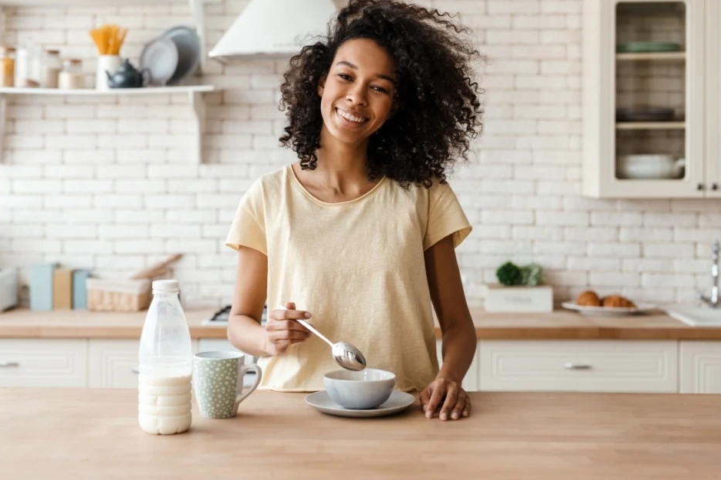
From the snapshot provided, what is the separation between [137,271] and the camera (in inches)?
164

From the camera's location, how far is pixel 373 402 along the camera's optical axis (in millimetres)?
1757

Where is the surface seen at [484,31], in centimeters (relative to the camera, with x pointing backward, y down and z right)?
(-411, -100, 60)

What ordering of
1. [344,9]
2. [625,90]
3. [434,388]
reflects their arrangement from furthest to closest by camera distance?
[625,90] → [344,9] → [434,388]

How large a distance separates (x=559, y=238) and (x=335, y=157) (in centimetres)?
221

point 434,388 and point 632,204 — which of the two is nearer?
point 434,388

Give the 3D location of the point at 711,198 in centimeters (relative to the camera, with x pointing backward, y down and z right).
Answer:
(-406, -20, 166)

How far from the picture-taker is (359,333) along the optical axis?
2061 millimetres

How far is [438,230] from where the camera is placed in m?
2.17

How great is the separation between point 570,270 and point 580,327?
0.68m

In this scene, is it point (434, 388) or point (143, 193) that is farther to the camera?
point (143, 193)

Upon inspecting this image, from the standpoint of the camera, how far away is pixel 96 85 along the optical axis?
4.11m

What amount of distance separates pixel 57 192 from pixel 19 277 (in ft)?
1.49

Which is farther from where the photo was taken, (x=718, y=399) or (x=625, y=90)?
(x=625, y=90)

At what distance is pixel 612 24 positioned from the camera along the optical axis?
3798mm

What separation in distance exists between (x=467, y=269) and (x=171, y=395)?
2.68 meters

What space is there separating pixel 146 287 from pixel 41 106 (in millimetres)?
1042

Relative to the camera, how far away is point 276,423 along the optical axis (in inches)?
67.4

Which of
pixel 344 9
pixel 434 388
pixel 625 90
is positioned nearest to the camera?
pixel 434 388

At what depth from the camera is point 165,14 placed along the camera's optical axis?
4118 millimetres

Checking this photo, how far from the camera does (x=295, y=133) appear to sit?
2.28 m

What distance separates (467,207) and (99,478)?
2.97 metres

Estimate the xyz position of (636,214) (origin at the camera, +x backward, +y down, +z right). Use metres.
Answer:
(-4.14, -0.12, 1.33)
